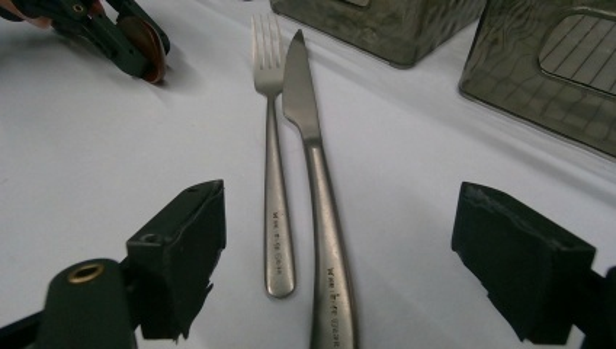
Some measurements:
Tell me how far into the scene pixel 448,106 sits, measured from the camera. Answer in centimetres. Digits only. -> 19
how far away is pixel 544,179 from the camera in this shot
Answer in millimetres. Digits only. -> 151
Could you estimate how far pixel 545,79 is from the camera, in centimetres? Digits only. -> 16
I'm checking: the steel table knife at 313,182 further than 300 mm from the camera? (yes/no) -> No
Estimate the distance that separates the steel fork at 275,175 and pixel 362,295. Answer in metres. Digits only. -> 0.07
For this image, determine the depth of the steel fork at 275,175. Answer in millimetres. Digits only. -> 165
